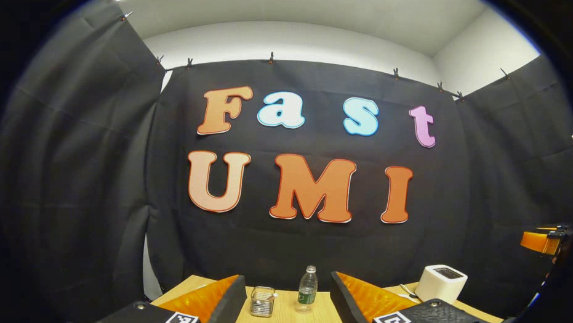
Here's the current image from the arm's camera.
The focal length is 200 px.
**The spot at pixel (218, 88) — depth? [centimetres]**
About 93.2 centimetres from the camera.

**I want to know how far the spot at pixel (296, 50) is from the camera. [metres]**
I'd estimate 1.126 metres.

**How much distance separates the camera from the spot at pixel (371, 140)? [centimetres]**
It's roughly 85.6 centimetres from the lens.

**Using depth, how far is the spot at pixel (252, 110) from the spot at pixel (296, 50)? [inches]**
Close to 25.5 inches.

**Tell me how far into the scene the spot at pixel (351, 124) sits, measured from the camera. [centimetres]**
87.9 centimetres from the camera.

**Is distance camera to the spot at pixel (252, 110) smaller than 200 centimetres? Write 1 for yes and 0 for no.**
1

